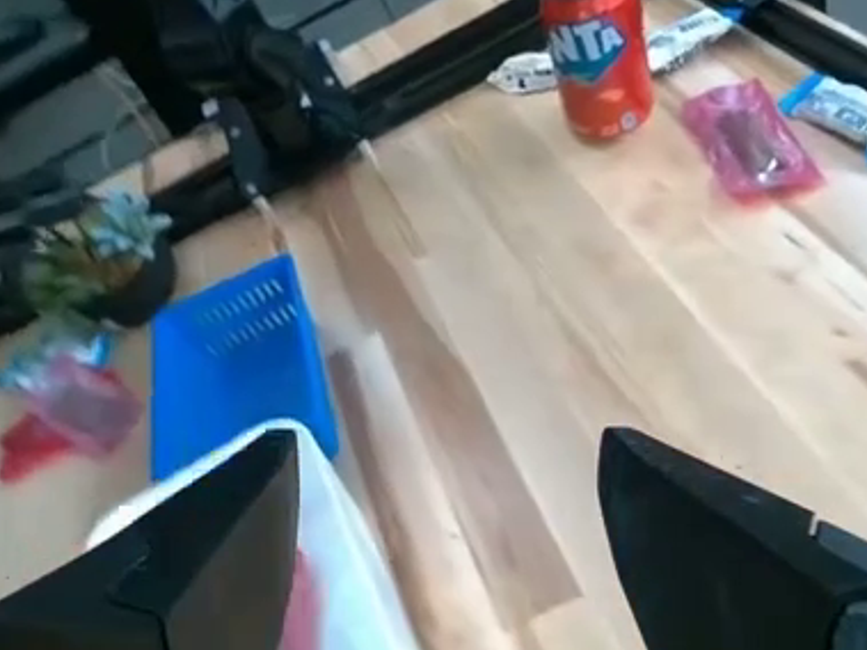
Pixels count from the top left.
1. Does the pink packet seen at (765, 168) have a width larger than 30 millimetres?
Yes
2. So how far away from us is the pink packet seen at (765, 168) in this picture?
483 millimetres
